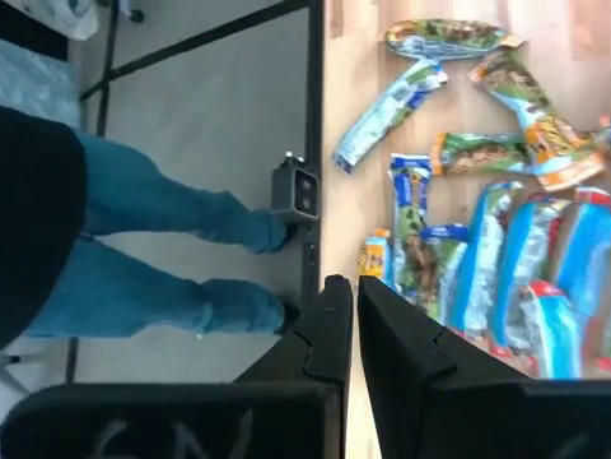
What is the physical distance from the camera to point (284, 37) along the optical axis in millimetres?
1589

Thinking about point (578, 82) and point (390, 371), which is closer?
point (390, 371)

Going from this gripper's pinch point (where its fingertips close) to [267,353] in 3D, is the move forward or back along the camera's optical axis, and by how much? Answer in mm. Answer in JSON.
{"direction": "back", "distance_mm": 43}

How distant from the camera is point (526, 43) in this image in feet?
1.131

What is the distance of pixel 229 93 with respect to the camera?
5.524 ft

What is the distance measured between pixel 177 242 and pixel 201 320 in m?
0.682

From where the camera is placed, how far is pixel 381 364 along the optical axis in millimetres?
81

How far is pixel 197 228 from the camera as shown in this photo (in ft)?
3.407

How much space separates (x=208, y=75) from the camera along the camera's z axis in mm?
1769

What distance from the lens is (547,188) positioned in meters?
0.295

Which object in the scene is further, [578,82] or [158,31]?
[158,31]

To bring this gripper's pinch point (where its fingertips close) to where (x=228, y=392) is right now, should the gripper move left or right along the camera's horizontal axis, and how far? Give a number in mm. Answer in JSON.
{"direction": "left", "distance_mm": 22}

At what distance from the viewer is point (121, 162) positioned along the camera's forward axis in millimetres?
808

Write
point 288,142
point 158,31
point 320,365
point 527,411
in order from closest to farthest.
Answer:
1. point 527,411
2. point 320,365
3. point 288,142
4. point 158,31

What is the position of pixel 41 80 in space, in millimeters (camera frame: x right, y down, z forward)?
(-1256, -706, 2008)

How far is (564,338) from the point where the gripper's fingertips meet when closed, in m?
0.236

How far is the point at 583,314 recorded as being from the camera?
27.9 cm

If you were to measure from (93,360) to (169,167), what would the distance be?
89.4 cm

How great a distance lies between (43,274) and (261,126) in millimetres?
1060

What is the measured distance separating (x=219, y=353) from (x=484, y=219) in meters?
1.339

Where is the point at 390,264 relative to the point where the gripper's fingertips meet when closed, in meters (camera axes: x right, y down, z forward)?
(0.057, 0.012, 0.245)

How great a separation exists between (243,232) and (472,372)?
1.156 metres

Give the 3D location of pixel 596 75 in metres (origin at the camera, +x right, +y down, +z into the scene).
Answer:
(0.229, -0.121, 0.313)

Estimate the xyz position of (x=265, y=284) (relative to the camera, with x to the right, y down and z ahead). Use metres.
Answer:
(-0.136, 0.189, 1.432)

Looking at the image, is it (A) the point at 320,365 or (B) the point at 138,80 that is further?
(B) the point at 138,80

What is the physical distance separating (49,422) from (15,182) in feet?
2.209

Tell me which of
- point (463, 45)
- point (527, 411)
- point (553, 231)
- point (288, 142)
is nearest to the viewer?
point (527, 411)
